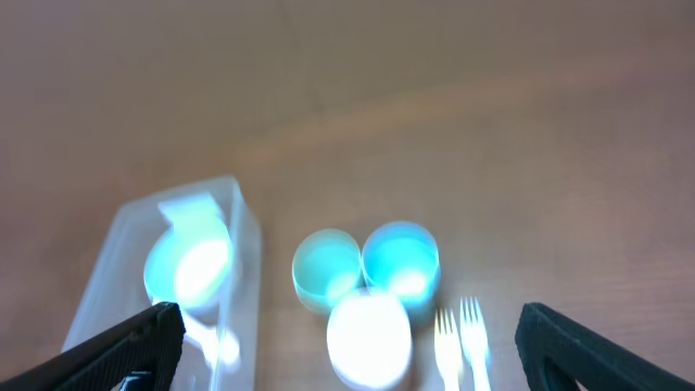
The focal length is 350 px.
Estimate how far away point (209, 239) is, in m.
0.502
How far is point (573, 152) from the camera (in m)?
0.472
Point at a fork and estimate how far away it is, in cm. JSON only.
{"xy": [474, 335], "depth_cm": 36.3}
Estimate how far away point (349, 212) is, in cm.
50.9
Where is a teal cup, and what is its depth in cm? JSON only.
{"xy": [327, 269], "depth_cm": 41.7}
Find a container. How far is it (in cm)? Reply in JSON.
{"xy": [114, 298], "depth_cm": 44.1}
